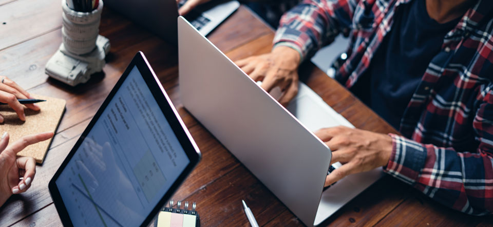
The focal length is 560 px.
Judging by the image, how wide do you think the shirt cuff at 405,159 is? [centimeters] About 9.0cm
